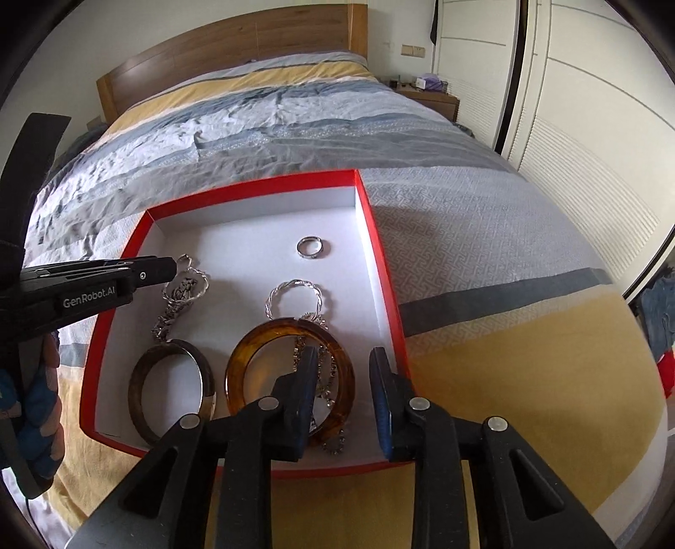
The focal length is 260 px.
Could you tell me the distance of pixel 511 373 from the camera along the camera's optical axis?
13.2cm

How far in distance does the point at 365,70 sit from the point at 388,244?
4.134ft

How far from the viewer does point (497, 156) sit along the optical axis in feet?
1.139

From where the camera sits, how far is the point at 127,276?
12.3 cm

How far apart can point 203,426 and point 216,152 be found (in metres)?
0.422

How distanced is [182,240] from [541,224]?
1.239ft

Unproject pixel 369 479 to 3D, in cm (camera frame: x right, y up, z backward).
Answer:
(1.3, -9.7, -10.6)

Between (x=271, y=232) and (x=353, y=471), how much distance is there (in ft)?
0.607

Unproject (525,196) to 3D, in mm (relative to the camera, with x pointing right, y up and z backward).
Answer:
(237, 119, -262)

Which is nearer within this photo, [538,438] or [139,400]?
[538,438]

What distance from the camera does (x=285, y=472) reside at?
90mm

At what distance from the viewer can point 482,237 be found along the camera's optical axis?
0.206 meters

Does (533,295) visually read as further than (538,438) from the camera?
Yes

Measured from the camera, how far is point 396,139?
13.72 inches

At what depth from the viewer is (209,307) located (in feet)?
0.561

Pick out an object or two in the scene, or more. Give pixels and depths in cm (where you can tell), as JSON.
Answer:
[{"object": "dark bangle", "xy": [168, 389]}, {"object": "striped bedspread", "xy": [485, 253], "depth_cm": 19.4}, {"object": "amber bangle", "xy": [238, 362]}, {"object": "red-rimmed box", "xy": [380, 270], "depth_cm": 14.5}, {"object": "ring", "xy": [309, 246]}]

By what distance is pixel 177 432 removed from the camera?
58 mm

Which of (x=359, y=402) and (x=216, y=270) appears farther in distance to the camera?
(x=216, y=270)
